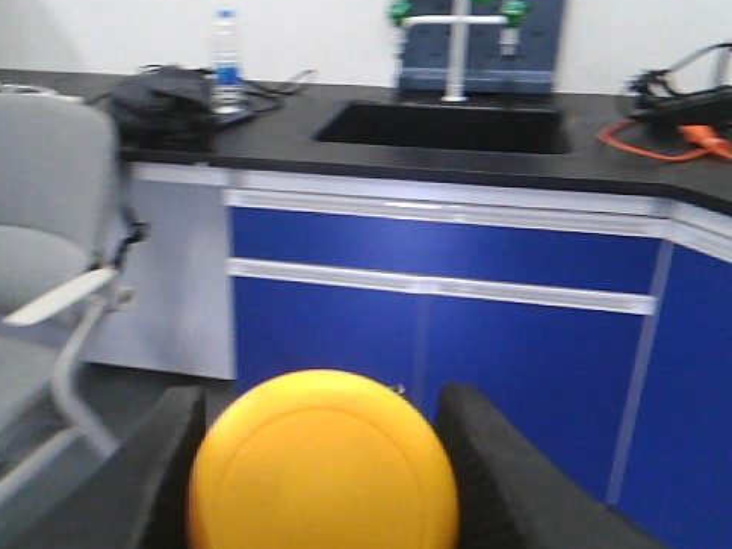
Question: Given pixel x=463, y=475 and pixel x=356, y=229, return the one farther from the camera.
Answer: Pixel x=356, y=229 lies farther out.

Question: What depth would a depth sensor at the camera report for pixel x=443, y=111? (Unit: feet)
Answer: It's roughly 5.8 ft from the lens.

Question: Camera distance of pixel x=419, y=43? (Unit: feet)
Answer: Looks like 6.2 ft.

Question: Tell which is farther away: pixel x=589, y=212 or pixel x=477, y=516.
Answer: It would be pixel x=589, y=212.

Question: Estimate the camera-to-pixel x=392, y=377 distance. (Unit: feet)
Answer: Around 5.0 ft.

